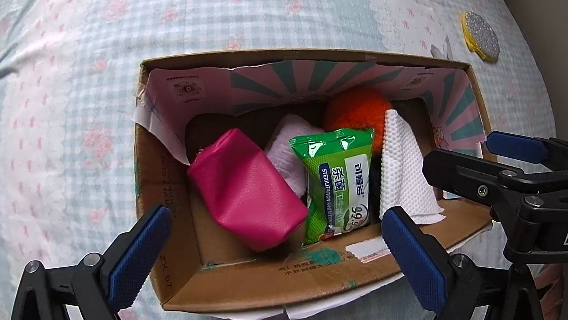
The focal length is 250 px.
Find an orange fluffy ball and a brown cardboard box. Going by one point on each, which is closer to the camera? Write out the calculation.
Orange fluffy ball: pixel (359, 107), depth ≈ 22.1 cm
Brown cardboard box: pixel (204, 271), depth ≈ 19.3 cm
Compare the depths: 19.3 < 22.1
Closer to the camera: brown cardboard box
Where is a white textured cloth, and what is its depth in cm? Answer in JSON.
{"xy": [405, 187], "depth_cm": 21.4}
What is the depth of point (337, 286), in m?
0.144
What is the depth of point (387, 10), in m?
0.328
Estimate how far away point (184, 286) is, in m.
0.157
